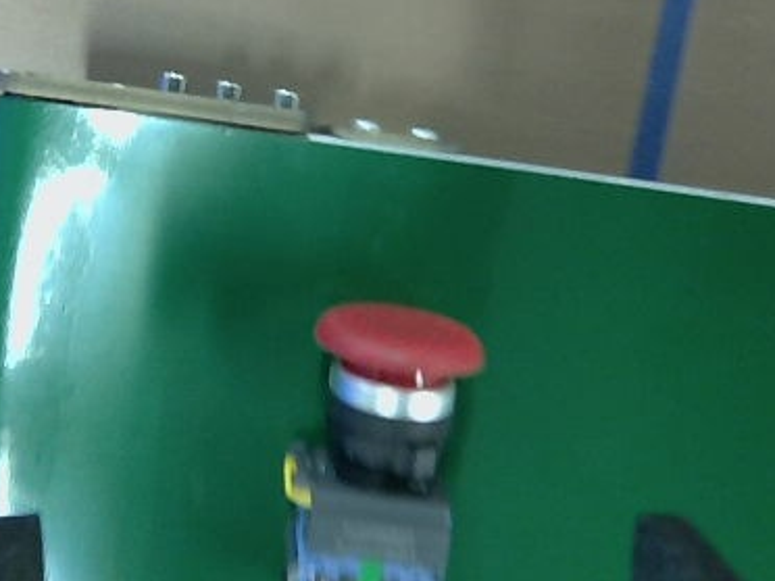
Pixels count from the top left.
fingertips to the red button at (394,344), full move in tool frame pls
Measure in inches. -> right: 0.6; up: 0.4; forward: 2.9
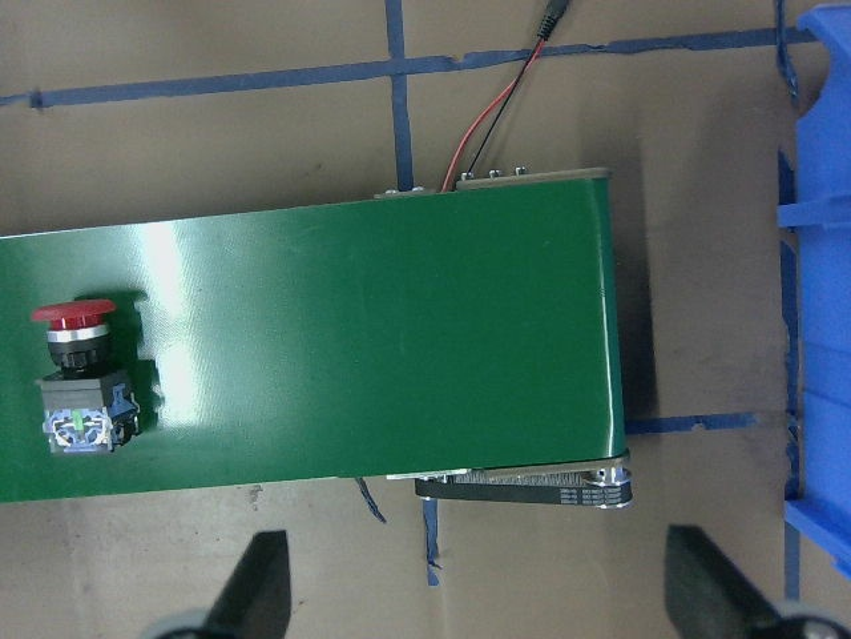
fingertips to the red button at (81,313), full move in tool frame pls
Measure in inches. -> left: 7.7; up: 1.7; forward: 6.8
